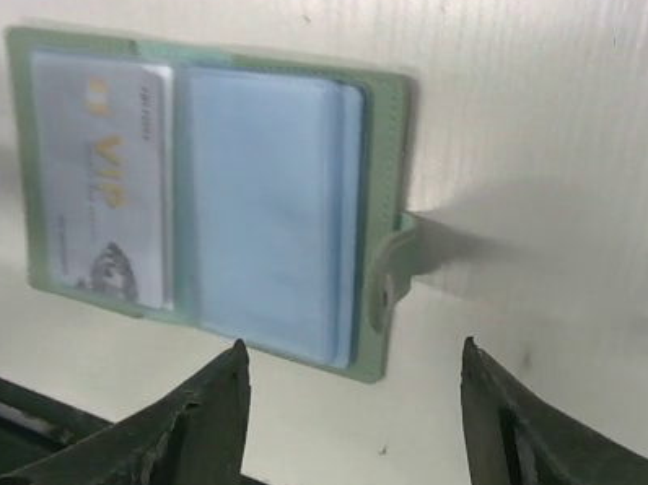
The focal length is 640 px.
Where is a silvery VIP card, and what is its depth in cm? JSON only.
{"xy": [103, 108], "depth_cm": 22.8}
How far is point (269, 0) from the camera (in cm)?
18.9
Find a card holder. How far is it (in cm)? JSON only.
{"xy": [284, 249], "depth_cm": 20.7}
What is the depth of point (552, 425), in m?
0.10
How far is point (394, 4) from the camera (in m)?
0.17
